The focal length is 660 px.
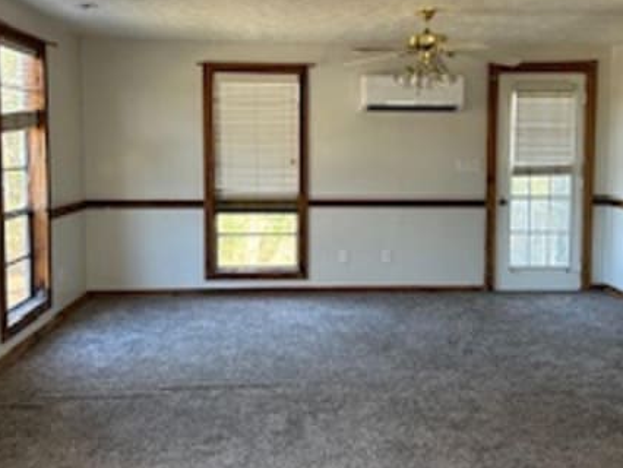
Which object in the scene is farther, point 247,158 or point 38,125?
point 247,158

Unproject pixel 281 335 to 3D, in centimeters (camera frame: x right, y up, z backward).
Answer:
(-21, -73, -480)

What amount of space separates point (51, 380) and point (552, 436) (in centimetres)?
275

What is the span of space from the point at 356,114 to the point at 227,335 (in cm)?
245

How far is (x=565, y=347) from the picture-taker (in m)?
4.55

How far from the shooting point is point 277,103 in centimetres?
601

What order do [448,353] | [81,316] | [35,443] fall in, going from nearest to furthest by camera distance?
[35,443] → [448,353] → [81,316]

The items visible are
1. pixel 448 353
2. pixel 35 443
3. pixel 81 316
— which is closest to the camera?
pixel 35 443

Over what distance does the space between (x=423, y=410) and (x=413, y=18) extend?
2.73 meters

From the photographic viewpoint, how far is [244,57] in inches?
233

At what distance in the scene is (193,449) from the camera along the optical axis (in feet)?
9.94

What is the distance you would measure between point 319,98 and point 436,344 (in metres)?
2.57

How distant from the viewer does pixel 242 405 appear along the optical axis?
3520mm

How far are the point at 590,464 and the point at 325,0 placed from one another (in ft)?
9.78

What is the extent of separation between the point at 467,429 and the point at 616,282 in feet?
11.8

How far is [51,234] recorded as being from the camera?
5.08m

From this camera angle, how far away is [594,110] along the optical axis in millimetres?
6128

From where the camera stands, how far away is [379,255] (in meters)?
6.23

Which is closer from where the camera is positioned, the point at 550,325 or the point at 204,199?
the point at 550,325

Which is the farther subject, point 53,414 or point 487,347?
point 487,347

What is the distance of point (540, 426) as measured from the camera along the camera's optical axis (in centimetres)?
326

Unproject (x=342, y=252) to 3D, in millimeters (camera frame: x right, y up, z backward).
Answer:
(295, -168, -6203)

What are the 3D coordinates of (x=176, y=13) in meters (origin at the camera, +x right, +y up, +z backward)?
(-0.94, 1.53, -4.54)
